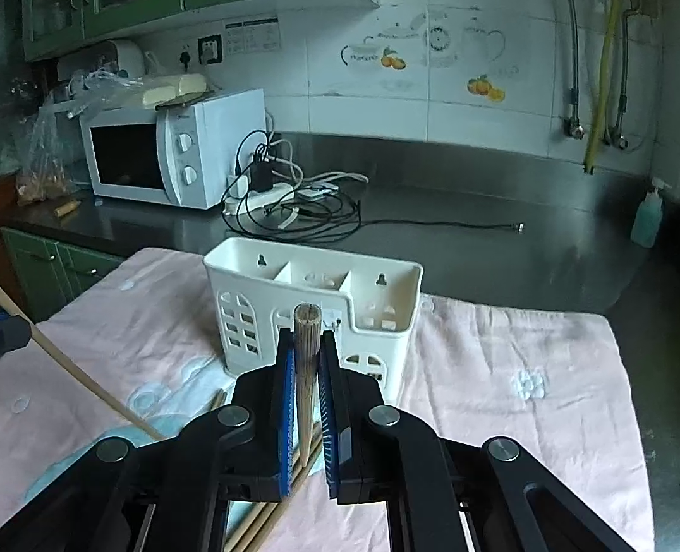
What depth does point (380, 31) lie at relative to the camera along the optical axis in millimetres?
844

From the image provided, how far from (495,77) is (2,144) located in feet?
5.215

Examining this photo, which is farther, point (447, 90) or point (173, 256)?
point (447, 90)

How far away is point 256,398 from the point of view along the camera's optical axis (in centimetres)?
9.0

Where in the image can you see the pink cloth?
(522, 369)

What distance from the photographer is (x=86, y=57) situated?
2.968ft

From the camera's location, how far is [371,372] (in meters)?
0.345

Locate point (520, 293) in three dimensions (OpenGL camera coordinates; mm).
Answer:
(290, -32, -578)

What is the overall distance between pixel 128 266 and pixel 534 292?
2.256 ft

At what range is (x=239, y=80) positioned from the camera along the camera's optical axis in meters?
1.010

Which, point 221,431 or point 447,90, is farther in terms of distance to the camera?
point 447,90

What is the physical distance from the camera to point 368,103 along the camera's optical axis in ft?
3.139

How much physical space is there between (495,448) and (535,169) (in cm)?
99.9

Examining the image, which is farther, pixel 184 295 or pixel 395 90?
pixel 395 90

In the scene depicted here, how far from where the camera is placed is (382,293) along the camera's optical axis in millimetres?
363

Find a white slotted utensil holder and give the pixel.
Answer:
(365, 327)

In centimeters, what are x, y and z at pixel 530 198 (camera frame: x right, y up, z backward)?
(51.0, 19.4, -93.1)

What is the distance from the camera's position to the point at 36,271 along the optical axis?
921 mm

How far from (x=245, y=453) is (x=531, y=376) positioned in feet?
1.379
